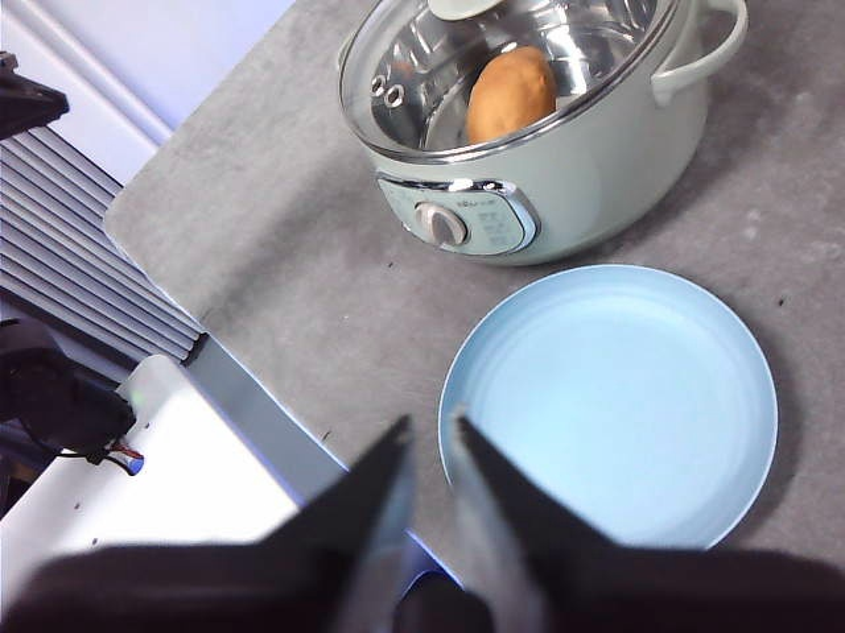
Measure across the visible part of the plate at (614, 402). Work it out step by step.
Real span ≈ 19.9 cm
Edges: (463, 344), (774, 452)
Apparent span = √((774 - 463)² + (452 - 344)²) = 329 px
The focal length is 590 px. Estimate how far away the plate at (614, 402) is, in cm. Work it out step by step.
Distance from the camera = focal length · real span / apparent span = 590 · 19.9 / 329 = 35.7 cm
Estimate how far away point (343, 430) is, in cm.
46.3
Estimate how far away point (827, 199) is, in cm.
38.6
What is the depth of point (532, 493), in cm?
9.5
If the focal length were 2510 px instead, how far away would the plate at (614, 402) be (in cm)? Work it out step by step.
Distance from the camera = focal length · real span / apparent span = 2510 · 19.9 / 329 = 151.8 cm
